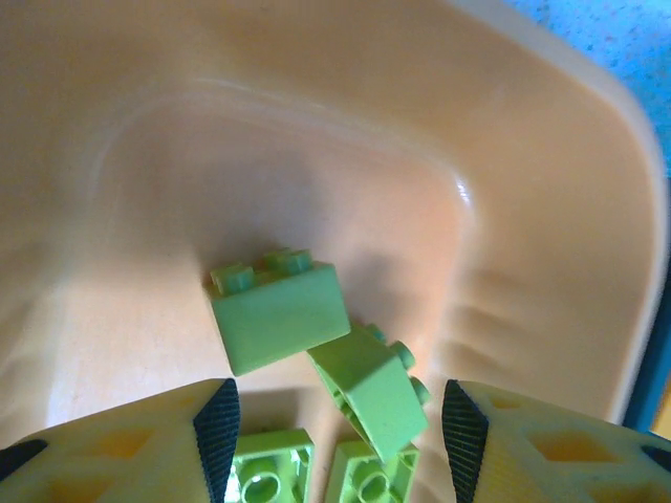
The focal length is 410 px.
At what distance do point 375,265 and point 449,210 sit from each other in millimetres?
36

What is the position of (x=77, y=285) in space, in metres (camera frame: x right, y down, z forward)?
(-0.068, 0.009, 0.106)

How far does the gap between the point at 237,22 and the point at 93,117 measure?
0.044 m

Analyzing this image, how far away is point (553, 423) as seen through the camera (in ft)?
0.225

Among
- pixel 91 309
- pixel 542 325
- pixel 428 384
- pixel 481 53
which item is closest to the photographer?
pixel 481 53

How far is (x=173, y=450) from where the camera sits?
61mm

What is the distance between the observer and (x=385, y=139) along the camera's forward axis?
0.443ft

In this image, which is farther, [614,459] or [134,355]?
[134,355]

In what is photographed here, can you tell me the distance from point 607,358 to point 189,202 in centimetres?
13.4

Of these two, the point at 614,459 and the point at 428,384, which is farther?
the point at 428,384

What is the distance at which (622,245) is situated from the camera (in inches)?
4.74

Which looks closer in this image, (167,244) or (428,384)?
(167,244)

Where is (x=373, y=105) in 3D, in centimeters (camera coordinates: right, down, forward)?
(1.1, -4.2, 11.8)

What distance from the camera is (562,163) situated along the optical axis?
0.387 ft

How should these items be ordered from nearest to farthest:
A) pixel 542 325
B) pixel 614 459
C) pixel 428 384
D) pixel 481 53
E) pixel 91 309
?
pixel 614 459
pixel 481 53
pixel 91 309
pixel 542 325
pixel 428 384

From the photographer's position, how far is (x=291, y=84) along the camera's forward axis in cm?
11.0

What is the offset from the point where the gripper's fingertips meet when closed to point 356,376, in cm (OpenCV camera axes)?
(0.5, 0.2, 2.6)

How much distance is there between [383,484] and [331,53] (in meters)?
0.151

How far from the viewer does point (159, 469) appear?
5.7 cm

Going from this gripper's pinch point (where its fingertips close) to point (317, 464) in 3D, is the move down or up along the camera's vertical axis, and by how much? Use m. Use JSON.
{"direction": "down", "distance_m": 0.046}

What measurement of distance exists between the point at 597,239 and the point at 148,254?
135 mm

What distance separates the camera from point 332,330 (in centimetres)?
11.5

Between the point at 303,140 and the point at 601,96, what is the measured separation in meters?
0.078

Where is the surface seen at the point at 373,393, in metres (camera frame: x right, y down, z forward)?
(0.011, 0.042, 0.119)

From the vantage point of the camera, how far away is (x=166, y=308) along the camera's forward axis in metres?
0.120

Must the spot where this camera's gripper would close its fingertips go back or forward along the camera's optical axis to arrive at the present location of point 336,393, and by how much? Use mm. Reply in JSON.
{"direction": "forward", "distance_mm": 42}

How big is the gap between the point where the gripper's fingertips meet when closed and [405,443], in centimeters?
4.9
